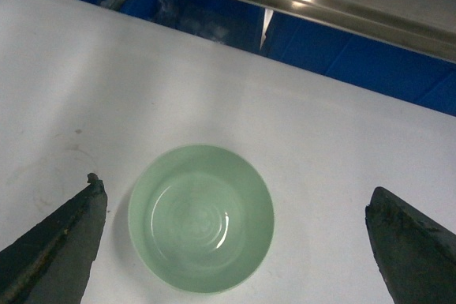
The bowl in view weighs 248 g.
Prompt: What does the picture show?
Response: It shows an empty pale green bowl on a white surface, viewed from above between a gripper's dark fingers.

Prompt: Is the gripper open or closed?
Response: It is open.

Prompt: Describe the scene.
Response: A round, pale green bowl sits on a white surface, seen from above between two dark gripper fingers. Along the top edge there is a blue area and a shiny metallic strip. The white surface has a few faint marks on the left.

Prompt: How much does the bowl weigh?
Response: The bowl weighs 248 g.

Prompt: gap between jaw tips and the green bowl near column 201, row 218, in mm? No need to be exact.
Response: About 205 mm.

